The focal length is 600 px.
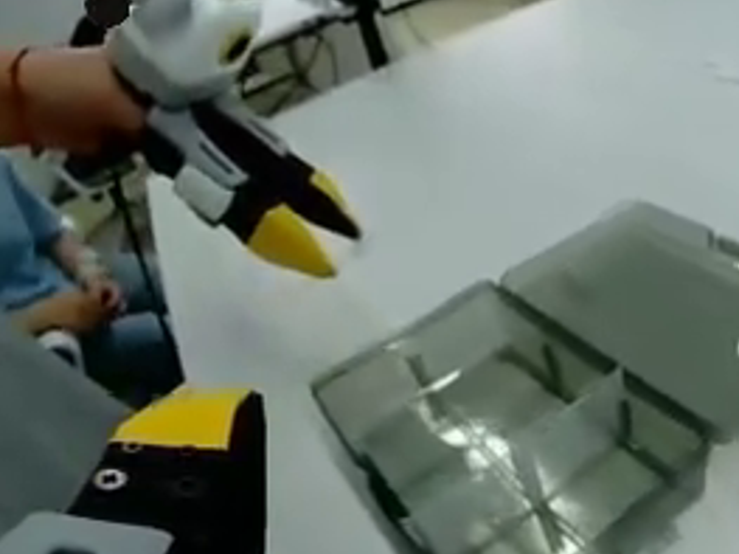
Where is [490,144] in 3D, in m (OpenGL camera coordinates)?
(0.118, 0.129, -0.566)

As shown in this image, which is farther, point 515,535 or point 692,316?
point 692,316

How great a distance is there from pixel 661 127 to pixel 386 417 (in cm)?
35.7

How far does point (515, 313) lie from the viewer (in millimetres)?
317

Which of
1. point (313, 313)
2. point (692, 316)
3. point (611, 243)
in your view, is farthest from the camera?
point (313, 313)

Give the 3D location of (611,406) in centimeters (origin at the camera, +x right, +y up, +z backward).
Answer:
(10.2, -6.1, -24.5)

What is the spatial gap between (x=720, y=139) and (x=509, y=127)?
218 millimetres

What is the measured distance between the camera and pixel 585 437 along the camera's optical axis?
0.25 metres

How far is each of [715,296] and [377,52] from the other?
92.6cm

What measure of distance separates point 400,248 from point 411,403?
16.4cm

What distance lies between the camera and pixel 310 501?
0.31 m

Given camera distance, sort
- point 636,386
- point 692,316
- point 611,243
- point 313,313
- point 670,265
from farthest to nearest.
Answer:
point 313,313 → point 611,243 → point 670,265 → point 692,316 → point 636,386

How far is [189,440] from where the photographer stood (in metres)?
0.14

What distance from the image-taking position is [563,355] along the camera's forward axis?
0.941 ft

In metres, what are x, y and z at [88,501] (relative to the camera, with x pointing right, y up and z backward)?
(-0.064, -0.052, -0.115)

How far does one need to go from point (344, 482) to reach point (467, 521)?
3.36 inches

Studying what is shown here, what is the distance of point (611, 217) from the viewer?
0.35 meters

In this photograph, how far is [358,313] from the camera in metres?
0.42

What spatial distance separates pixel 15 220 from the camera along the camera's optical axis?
1.05 meters

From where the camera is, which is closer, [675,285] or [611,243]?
[675,285]

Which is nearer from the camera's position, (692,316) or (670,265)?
(692,316)

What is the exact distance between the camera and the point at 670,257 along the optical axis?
314mm

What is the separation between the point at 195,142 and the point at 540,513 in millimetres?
254
